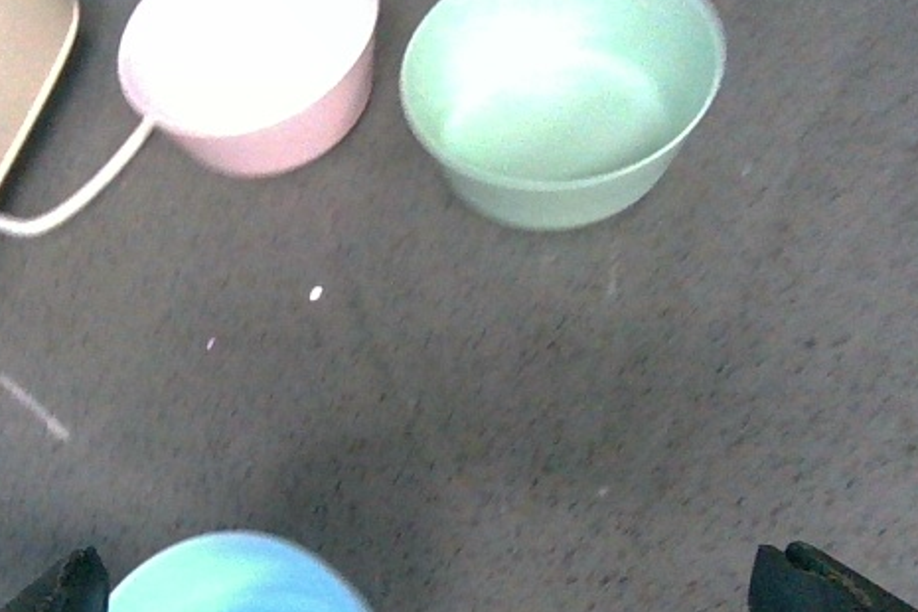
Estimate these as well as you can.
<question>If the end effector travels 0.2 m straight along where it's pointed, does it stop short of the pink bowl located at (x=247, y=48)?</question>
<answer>Yep</answer>
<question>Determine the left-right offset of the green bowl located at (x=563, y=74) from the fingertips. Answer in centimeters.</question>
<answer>Right by 8.9 cm</answer>
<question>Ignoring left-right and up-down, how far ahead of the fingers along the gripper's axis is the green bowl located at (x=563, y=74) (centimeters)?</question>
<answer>29.5 cm</answer>
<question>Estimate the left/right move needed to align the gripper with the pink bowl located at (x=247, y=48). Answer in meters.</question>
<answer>Left by 0.056 m</answer>
